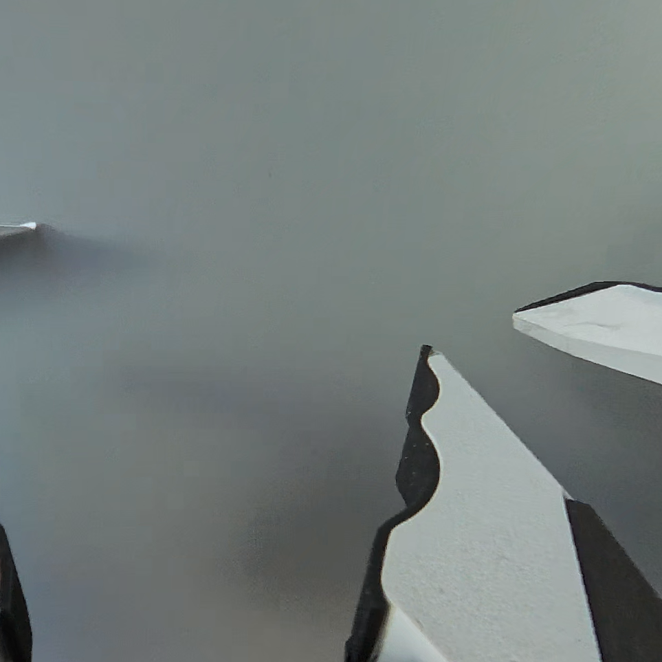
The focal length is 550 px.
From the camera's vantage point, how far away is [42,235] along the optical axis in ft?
0.523

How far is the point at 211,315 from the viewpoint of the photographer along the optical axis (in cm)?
17.2

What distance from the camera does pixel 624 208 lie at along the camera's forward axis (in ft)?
0.729

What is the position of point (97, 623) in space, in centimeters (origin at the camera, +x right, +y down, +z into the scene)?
(-6.9, 8.7, 14.3)

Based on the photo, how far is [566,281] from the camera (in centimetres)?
21.1

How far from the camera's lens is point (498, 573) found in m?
0.078

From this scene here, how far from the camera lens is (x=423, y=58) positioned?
8.26 inches

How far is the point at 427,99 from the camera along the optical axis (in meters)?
0.208

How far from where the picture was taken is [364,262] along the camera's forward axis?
19.1cm

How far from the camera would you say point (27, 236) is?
158mm
